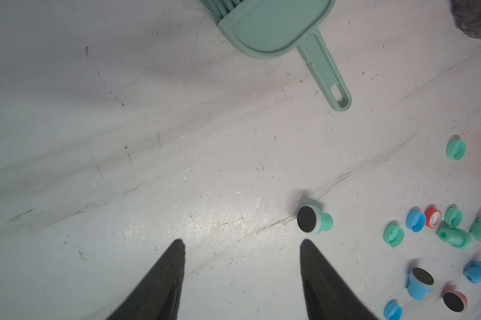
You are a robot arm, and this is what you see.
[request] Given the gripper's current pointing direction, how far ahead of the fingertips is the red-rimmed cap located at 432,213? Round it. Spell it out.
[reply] fourteen centimetres
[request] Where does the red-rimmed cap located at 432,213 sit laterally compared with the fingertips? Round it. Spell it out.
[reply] right by twenty-six centimetres
